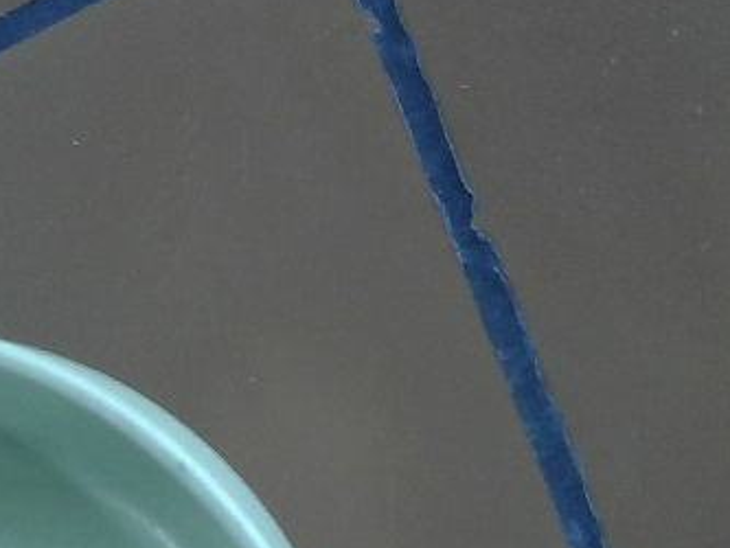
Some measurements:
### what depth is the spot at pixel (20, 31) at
~29.3 centimetres.

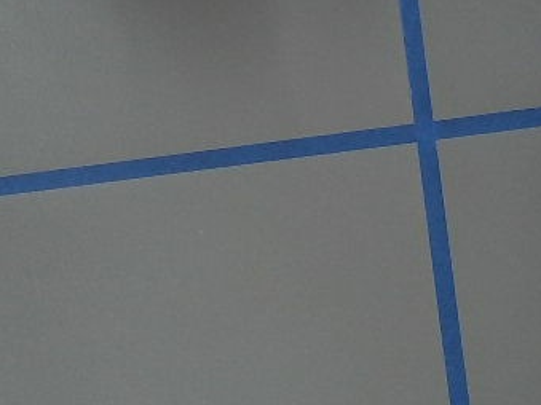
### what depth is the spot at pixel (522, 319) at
~37.2 centimetres.

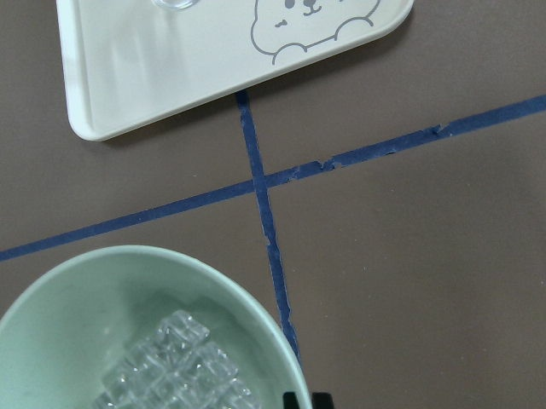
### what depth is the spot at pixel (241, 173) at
~31.3 centimetres.

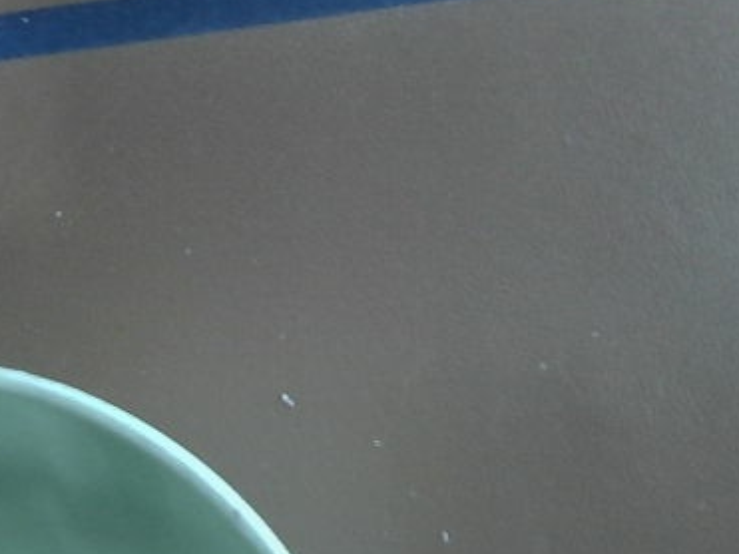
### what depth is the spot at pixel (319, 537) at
~17.8 centimetres.

